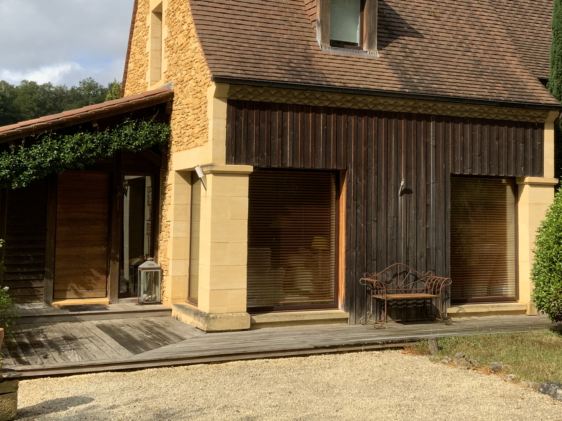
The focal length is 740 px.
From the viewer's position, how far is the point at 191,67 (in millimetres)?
12518

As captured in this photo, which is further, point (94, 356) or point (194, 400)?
point (94, 356)

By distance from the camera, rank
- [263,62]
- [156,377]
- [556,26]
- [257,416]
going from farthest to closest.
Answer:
1. [556,26]
2. [263,62]
3. [156,377]
4. [257,416]

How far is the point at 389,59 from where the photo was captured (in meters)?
12.5

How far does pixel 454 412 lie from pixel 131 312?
7.34 m

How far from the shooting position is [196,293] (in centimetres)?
1307

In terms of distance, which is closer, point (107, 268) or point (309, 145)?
point (309, 145)

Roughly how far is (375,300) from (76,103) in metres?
48.0

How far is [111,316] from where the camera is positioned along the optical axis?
1310 cm

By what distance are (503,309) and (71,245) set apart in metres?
7.88

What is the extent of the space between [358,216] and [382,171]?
863 mm

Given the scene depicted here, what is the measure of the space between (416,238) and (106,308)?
18.4ft

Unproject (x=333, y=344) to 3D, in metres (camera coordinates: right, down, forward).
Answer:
(0.74, 1.86, 10.38)

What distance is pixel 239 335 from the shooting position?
10999mm

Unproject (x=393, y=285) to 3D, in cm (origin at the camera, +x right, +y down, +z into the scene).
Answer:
(185, 122, 1213)

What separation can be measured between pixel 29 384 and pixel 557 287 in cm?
708

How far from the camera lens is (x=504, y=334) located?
10938mm

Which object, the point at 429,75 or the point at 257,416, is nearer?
the point at 257,416

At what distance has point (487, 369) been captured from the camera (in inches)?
358

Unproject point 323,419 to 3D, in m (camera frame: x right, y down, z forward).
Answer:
(0.42, 2.01, 7.27)

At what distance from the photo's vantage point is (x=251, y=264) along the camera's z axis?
12.0 m

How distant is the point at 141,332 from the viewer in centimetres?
1156

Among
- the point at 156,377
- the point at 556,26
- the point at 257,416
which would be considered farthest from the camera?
the point at 556,26
